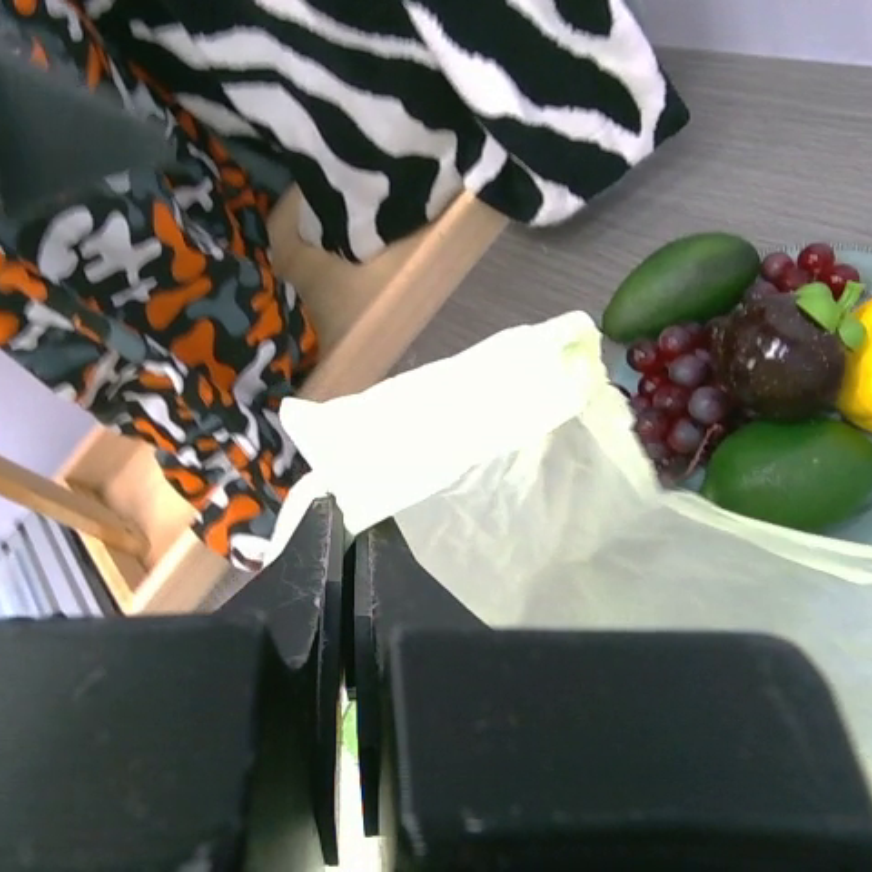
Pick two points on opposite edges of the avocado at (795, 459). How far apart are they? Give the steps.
Physical span ≈ 5.5 cm
Edges: (779, 524), (805, 422)
Span in the image = √((805 - 779)² + (524 - 422)²) = 105 px
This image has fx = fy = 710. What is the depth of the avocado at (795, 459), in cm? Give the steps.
Depth = focal length · physical span / span in the image = 710 · 5.5 / 105 = 37.2 cm
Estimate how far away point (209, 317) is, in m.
0.505
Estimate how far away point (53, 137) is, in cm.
23.5
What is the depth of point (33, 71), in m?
0.227
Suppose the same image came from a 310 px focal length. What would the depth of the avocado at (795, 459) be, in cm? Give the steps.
Depth = focal length · physical span / span in the image = 310 · 5.5 / 105 = 16.2 cm
